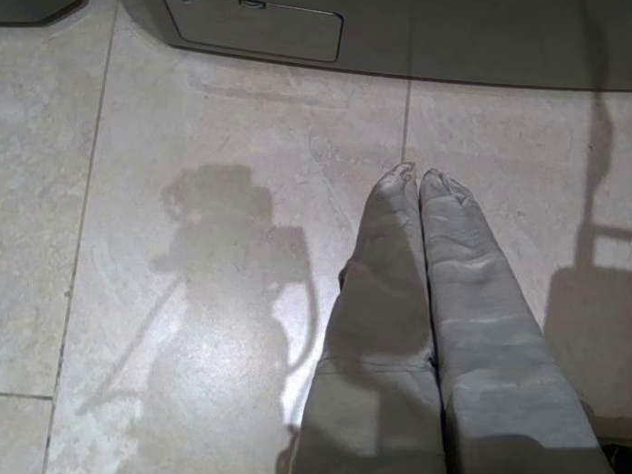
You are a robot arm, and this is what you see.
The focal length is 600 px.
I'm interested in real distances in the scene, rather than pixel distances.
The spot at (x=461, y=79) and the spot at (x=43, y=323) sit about 51.5 cm from each other.
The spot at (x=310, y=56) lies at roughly 62.7 cm from the camera.
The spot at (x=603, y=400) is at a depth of 64.5 cm.
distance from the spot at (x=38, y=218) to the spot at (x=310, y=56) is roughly 33.0 cm
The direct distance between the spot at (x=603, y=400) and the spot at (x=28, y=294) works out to 62.5 cm.
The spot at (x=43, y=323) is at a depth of 64.3 cm.
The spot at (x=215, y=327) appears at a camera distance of 64.5 cm.
